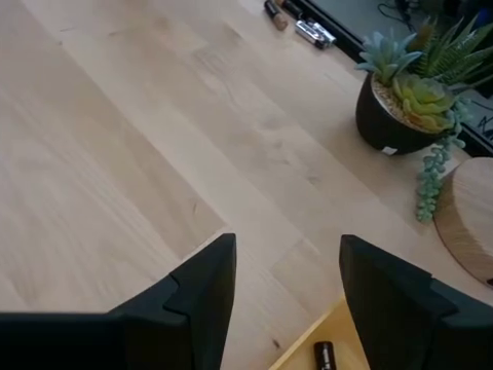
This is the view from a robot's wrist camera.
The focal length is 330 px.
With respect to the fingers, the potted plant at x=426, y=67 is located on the right.
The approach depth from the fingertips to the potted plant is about 248 mm.
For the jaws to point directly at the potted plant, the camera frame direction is up.
